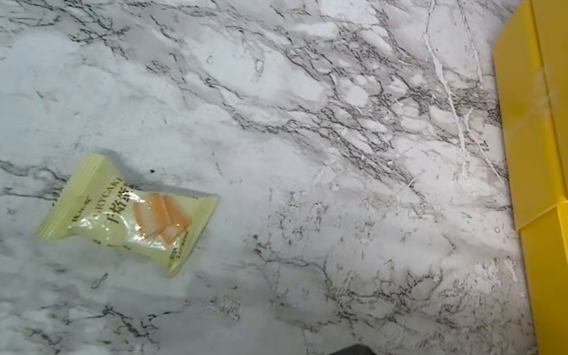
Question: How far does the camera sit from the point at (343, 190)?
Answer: approximately 34.8cm

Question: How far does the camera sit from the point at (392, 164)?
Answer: approximately 36.0cm

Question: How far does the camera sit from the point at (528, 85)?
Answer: approximately 33.3cm

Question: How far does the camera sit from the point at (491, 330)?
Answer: approximately 31.3cm

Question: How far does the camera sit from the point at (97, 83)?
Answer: approximately 36.5cm

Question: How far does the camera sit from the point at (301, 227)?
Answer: approximately 33.4cm

